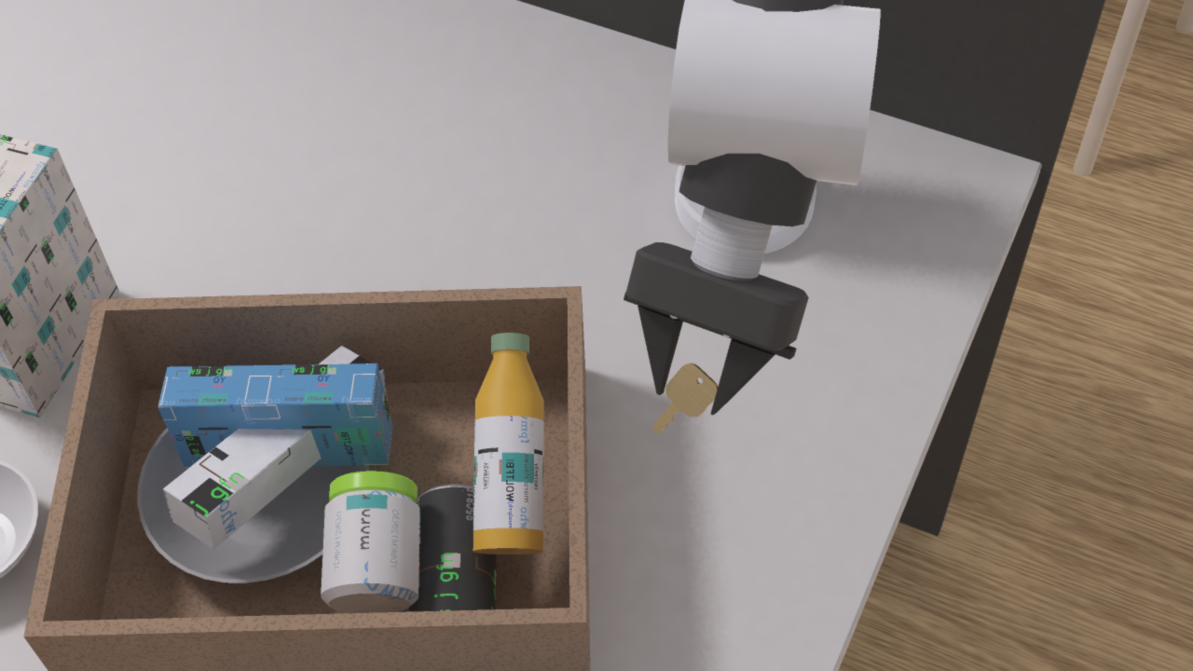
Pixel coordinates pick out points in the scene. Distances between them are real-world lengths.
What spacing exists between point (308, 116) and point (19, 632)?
1.909 ft

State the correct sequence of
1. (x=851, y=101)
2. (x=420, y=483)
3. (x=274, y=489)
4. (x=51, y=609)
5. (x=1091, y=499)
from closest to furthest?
(x=851, y=101)
(x=51, y=609)
(x=274, y=489)
(x=420, y=483)
(x=1091, y=499)

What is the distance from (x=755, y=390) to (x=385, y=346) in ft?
1.05

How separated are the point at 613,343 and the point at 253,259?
349 millimetres

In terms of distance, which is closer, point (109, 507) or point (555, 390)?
point (109, 507)

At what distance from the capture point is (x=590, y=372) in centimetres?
140.9

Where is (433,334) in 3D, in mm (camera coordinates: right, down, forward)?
(-136, -1, 1345)

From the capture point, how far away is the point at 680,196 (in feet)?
4.86

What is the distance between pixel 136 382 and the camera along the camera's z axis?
54.79 inches

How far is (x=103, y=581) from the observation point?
1288 millimetres

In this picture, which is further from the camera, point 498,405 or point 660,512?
point 660,512

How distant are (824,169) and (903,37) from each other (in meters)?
0.65

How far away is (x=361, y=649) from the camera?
1168 mm

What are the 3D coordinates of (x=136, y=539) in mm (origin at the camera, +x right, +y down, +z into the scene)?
(-377, 167, 1319)

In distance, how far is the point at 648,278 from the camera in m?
0.95

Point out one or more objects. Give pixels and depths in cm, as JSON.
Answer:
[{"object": "box", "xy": [280, 403], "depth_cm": 124.0}, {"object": "jar", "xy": [371, 543], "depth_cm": 118.7}]

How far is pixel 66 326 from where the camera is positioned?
1399mm

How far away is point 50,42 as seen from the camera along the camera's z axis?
5.469ft
